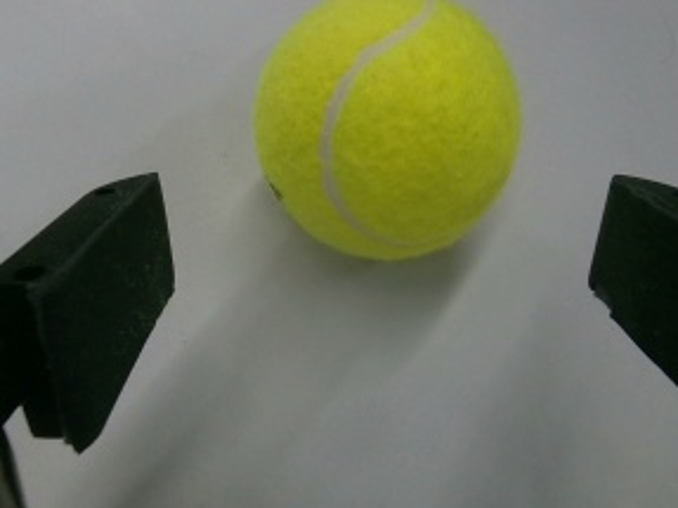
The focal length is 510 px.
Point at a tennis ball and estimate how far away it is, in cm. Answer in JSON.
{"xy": [388, 109], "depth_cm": 10.1}
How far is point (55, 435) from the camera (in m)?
0.070
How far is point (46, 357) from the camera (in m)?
0.066
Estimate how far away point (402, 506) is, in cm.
12.2
